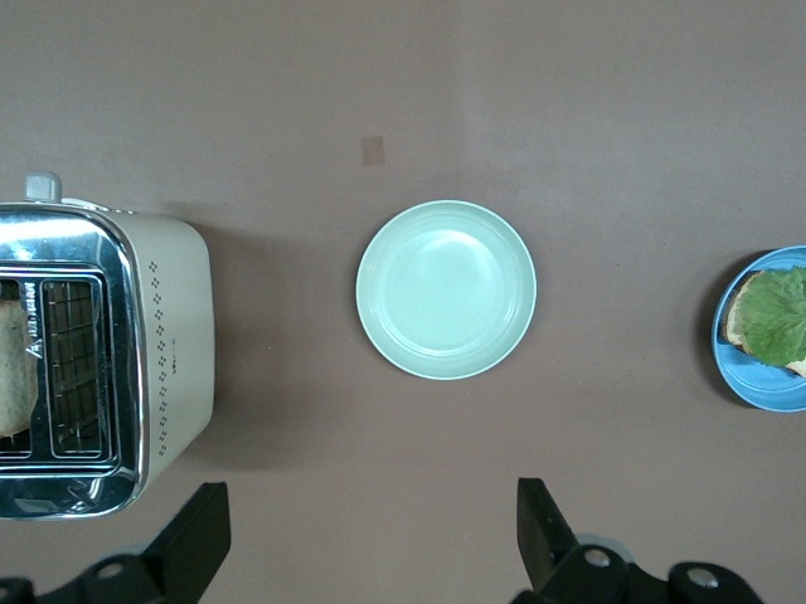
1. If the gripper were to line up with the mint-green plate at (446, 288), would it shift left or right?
right
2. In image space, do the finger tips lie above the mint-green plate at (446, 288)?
no
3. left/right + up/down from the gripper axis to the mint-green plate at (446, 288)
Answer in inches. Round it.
right: 2, then up: 2
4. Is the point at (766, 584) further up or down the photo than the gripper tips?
down
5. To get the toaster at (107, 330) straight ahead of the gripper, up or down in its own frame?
up
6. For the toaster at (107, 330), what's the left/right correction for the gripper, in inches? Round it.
left: 9
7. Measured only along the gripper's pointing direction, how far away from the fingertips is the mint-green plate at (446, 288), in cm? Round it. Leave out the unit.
39
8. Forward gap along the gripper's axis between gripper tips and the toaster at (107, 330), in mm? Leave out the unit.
205
